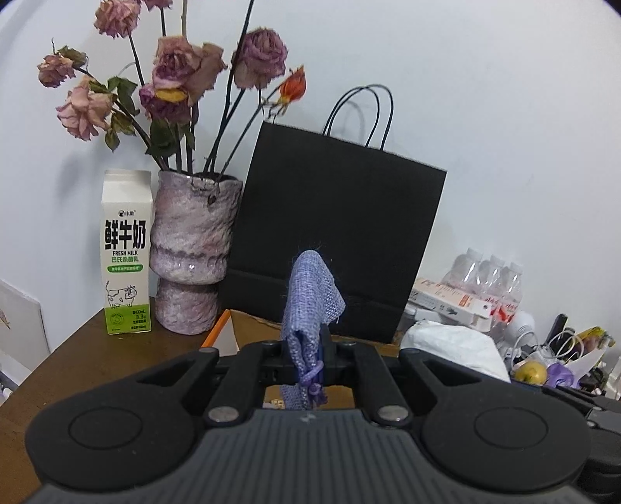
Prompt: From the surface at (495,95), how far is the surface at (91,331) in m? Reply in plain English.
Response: The distance of the surface at (495,95) from the surface at (91,331) is about 0.826 m.

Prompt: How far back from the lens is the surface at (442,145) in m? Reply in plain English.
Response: The surface at (442,145) sits 0.452 m from the camera.

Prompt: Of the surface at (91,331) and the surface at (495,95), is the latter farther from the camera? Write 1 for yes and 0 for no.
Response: 1

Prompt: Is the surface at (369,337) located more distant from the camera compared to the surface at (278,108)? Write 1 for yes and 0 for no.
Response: 1

